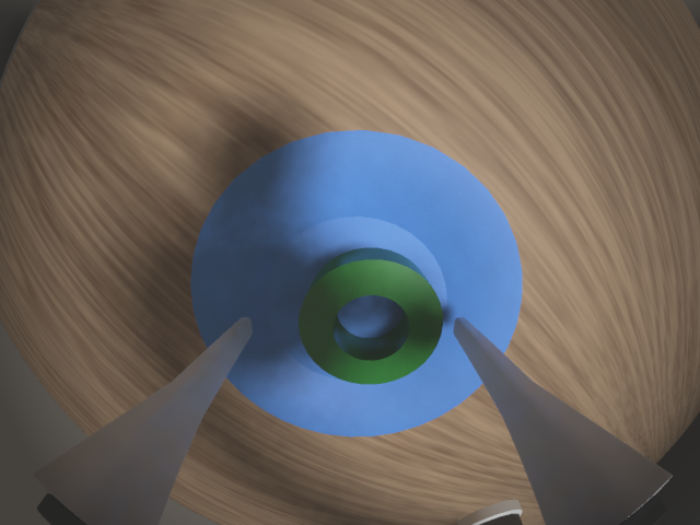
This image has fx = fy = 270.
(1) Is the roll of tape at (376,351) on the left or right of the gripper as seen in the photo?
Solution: I'd say right.
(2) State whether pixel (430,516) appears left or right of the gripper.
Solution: I'm going with right.
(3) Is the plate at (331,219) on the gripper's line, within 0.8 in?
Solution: No.
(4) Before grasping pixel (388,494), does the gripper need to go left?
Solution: No.
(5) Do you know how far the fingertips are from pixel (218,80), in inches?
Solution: 5.4 in away.
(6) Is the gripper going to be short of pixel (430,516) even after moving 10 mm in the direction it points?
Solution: Yes.
